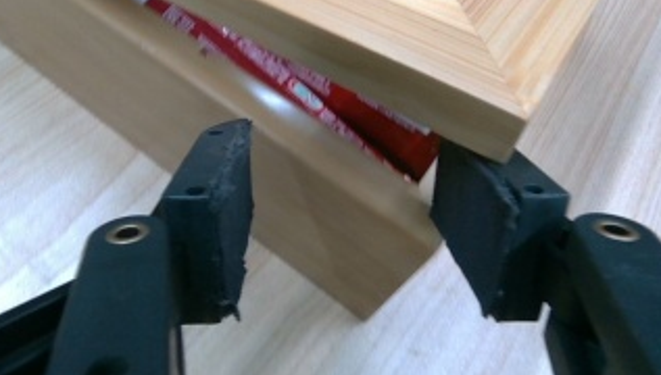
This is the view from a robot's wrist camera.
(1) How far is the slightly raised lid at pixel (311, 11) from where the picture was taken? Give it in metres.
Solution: 0.084 metres
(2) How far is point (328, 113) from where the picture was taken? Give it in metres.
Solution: 0.145 metres
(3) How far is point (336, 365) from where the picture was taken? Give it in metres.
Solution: 0.160 metres
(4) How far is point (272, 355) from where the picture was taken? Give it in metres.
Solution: 0.158 metres
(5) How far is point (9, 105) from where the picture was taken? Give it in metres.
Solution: 0.187 metres
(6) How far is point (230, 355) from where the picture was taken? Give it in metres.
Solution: 0.156 metres
